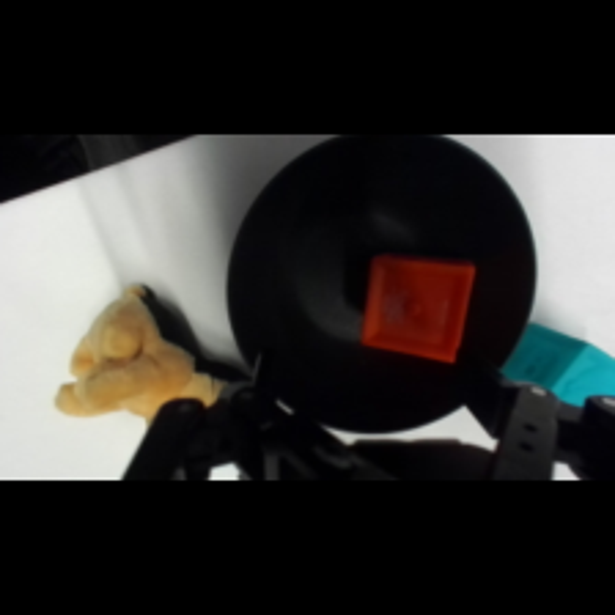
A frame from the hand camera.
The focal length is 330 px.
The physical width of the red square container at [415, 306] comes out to 57 millimetres.
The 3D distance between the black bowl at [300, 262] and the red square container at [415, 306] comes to 86 millimetres.
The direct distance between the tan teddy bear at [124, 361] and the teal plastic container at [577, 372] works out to 281 millimetres.
